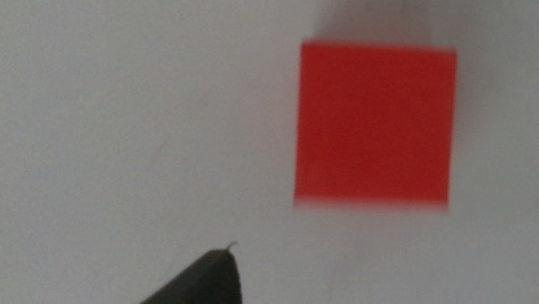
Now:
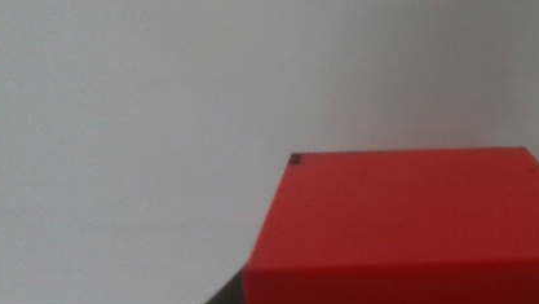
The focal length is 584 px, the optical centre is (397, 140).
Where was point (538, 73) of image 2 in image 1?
out of view
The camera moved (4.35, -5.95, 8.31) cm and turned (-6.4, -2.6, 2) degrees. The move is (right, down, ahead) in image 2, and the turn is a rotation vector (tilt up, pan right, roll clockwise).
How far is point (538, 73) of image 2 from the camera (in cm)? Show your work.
In image 1: out of view, so can't triangulate
Depth ≈ 15.2 cm
